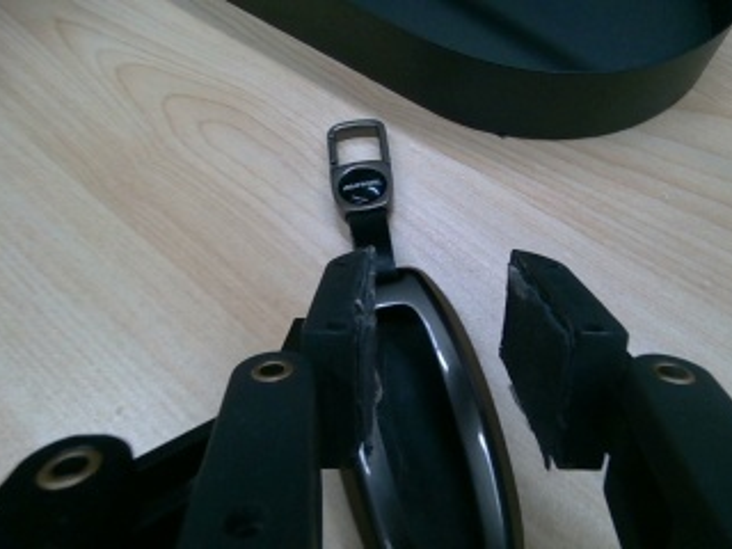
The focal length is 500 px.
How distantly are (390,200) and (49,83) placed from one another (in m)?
0.152

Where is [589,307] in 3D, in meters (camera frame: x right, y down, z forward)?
(0.035, 0.005, 0.076)

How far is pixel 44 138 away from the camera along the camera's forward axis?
0.193 metres

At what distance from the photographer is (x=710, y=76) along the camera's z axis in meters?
0.188

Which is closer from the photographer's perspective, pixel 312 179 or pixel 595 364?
pixel 595 364

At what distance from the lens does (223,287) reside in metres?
0.158

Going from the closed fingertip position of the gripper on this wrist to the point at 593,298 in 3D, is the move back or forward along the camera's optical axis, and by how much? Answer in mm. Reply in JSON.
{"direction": "back", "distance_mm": 33}

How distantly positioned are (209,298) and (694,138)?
179 millimetres

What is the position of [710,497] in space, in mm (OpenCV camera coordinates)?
(34, 22, 47)

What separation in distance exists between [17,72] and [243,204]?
0.124 m

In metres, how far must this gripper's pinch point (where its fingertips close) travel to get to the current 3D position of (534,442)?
0.051

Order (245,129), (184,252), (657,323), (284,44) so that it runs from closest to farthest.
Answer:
(657,323) → (184,252) → (245,129) → (284,44)

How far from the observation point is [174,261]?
6.46 inches

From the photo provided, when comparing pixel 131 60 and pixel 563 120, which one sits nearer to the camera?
pixel 563 120

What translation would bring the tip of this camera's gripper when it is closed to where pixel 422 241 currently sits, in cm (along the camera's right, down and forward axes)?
(0.2, -1.7, 4.9)

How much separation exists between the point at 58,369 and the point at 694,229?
0.201 metres

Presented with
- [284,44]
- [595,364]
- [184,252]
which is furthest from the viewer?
[284,44]

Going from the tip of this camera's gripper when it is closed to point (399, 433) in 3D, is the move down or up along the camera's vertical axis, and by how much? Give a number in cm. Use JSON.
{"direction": "down", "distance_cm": 2.7}

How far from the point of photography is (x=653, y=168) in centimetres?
16.9

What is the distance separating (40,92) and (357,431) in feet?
0.675

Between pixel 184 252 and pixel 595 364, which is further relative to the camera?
pixel 184 252

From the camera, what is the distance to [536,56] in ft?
0.645

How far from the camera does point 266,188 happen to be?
0.175 metres

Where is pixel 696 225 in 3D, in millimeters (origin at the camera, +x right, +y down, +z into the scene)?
(109, -16, 157)

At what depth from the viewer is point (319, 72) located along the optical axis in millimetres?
201

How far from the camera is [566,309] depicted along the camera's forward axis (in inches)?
2.99

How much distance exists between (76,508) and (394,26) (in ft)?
0.527
